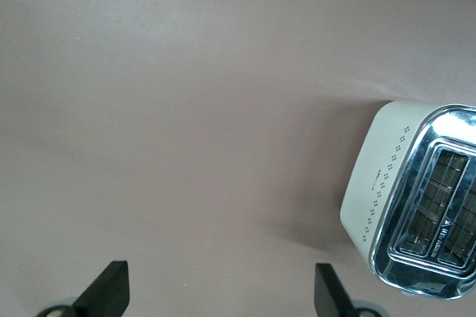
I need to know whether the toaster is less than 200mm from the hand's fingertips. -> no
